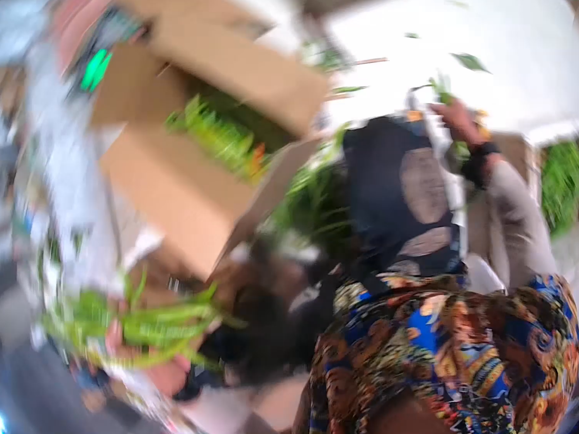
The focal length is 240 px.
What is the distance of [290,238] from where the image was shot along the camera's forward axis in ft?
2.33

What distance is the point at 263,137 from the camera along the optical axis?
0.45 metres

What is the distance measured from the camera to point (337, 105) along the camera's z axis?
52.2 cm

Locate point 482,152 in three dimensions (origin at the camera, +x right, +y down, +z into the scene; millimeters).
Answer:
(337, -107, 299)

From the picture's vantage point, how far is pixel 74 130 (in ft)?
2.04

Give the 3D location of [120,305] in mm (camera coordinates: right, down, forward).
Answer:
(-234, 127, 253)

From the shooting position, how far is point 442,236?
22.6cm

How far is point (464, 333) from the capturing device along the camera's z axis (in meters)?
0.17

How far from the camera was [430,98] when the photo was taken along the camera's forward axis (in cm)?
47.6

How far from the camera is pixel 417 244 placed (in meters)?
0.23

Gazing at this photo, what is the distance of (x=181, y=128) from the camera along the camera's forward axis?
0.49 meters

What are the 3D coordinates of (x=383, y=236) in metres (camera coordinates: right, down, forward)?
(0.097, 0.021, 0.232)
